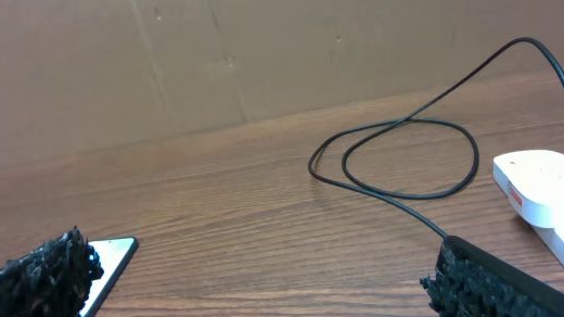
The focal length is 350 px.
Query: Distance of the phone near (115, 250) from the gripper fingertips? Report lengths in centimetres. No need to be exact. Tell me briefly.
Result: 37 centimetres.
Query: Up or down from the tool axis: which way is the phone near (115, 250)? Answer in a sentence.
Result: Move down.
